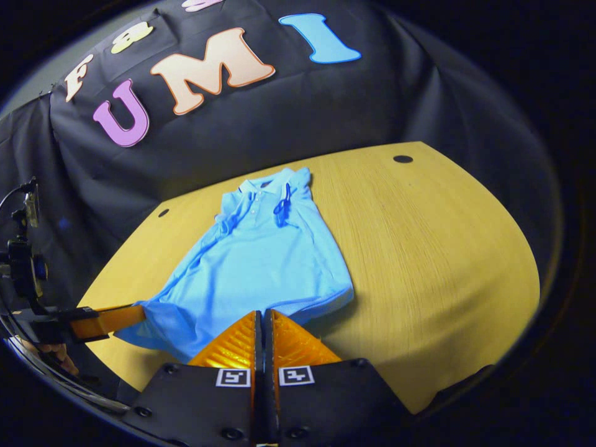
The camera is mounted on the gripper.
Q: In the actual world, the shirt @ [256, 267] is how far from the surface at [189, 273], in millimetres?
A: It comes to 128 mm.
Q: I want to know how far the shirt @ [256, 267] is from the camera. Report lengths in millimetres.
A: Looks like 296 mm.
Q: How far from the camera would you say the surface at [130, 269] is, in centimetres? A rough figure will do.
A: Somewhere near 36 cm.
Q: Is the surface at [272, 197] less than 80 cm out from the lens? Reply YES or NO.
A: YES
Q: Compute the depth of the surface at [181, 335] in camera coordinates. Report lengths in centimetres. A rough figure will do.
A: Its depth is about 18 cm.
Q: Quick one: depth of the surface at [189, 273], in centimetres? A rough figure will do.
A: Estimated at 30 cm.
